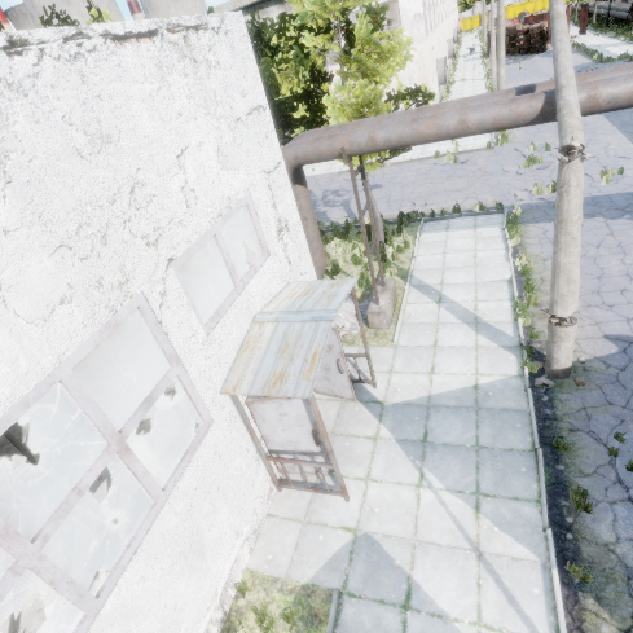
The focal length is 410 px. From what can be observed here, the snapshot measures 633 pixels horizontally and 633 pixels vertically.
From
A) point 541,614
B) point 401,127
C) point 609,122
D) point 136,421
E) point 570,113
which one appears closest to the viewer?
point 136,421

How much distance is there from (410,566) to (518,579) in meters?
1.57

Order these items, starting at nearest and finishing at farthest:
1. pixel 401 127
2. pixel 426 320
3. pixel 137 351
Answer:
1. pixel 401 127
2. pixel 426 320
3. pixel 137 351

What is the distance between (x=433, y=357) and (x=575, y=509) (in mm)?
4440

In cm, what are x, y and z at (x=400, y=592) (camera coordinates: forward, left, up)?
(649, -130, -425)

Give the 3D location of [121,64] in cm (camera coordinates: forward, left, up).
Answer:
(498, 238, 308)

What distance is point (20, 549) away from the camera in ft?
12.7

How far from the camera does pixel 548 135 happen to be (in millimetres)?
22030

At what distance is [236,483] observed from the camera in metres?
7.13

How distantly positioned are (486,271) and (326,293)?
7.08 m

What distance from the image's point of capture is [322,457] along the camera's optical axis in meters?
8.14

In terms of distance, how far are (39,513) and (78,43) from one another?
31.4ft

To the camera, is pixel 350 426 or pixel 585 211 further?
pixel 585 211

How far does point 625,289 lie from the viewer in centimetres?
1079

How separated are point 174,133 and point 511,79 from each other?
4065cm

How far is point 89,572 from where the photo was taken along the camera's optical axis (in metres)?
7.89

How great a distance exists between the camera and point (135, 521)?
858cm

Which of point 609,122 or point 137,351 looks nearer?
point 137,351

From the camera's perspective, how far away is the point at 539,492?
7.19 m

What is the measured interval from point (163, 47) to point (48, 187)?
2.95m

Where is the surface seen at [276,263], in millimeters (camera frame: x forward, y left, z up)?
(8678, 842, 1120)

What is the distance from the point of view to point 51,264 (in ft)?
13.6

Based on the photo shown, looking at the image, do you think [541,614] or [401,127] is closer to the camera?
[541,614]
